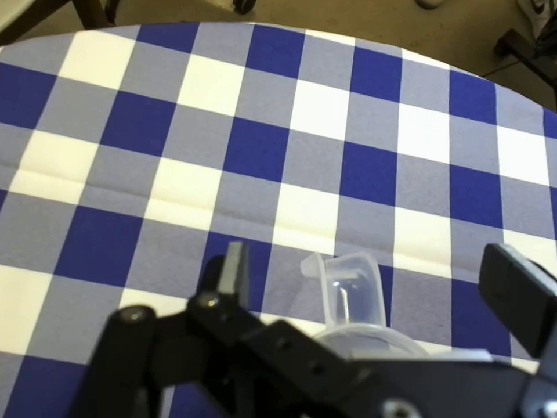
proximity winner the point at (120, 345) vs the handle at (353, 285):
The point at (120, 345).
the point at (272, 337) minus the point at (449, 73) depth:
-253 millimeters.
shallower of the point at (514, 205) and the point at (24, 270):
The point at (24, 270).
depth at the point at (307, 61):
331 millimeters.
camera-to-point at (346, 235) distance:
283 millimeters.
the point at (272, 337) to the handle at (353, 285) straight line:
178 millimeters.
